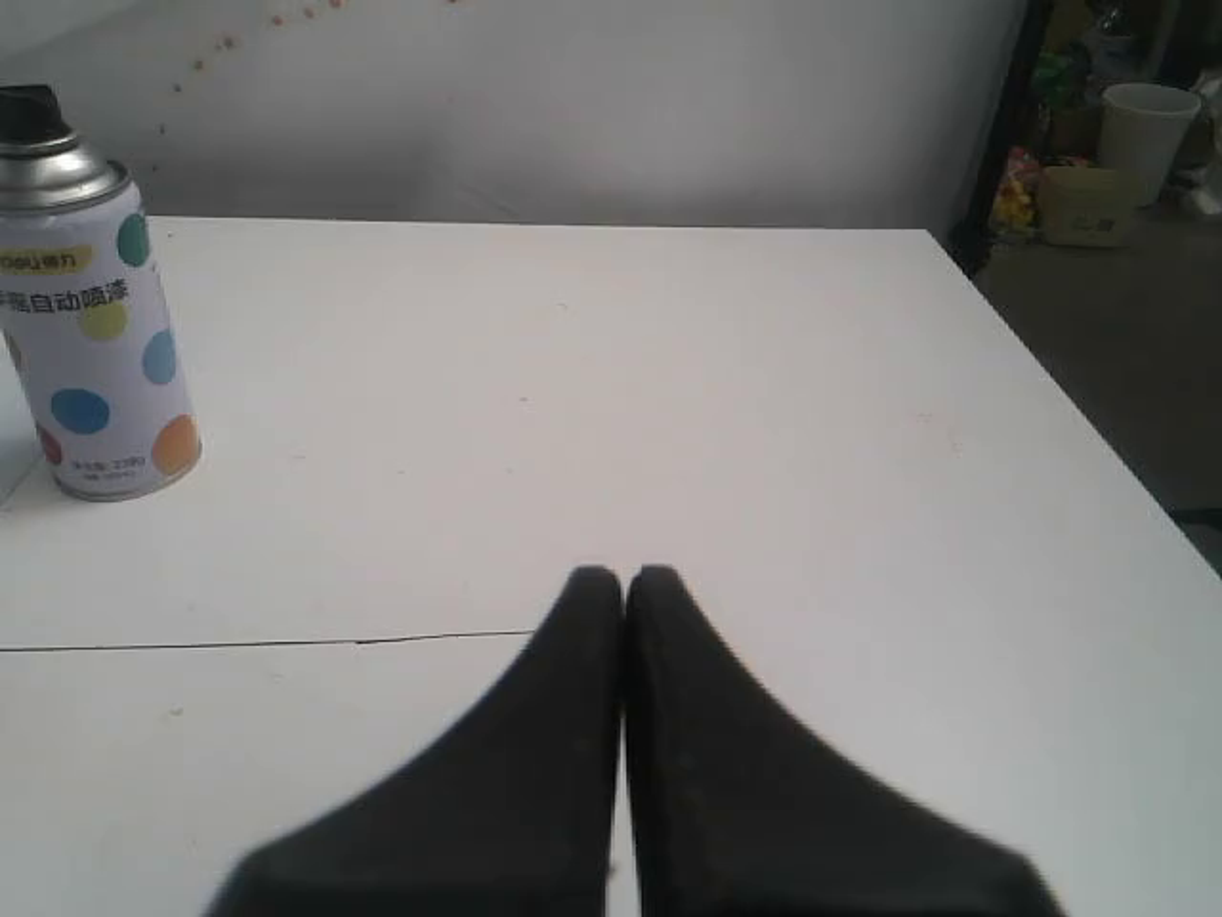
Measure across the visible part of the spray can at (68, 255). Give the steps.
Actual size ≈ 16.6 cm
Opposite edges: (27, 86), (128, 498)
Size in pixels = √((128 - 27)² + (498 - 86)²) = 424 px
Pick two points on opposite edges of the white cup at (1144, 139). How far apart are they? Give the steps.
Actual size ≈ 22.2 cm
Opposite edges: (1102, 118), (1176, 155)
Size in pixels = √((1176 - 1102)² + (155 - 118)²) = 83 px
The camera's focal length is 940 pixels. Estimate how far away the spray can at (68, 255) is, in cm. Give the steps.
Distance from the camera = focal length · actual size / size in pixels = 940 · 16.6 / 424 = 36.8 cm
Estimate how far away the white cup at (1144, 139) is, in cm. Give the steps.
Distance from the camera = focal length · actual size / size in pixels = 940 · 22.2 / 83 = 251.4 cm
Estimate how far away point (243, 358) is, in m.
0.509
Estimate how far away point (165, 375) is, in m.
0.397
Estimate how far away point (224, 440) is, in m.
0.446
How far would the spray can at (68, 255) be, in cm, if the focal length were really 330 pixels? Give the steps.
Distance from the camera = focal length · actual size / size in pixels = 330 · 16.6 / 424 = 12.9 cm
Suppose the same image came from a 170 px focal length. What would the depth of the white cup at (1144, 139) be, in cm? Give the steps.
Distance from the camera = focal length · actual size / size in pixels = 170 · 22.2 / 83 = 45.5 cm
